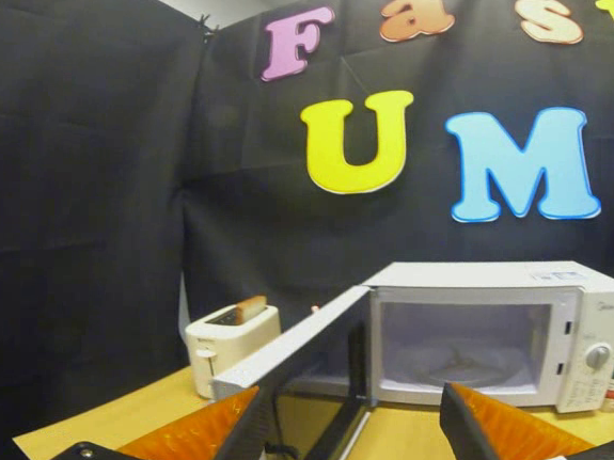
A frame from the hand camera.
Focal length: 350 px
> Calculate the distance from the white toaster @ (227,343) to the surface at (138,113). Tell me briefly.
Estimated: 84.3 cm.
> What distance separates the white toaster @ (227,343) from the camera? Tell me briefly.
Around 53.1 cm.
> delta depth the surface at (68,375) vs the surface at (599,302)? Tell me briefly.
37.2 cm.
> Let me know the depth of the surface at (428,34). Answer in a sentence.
It's roughly 80.4 cm from the lens.
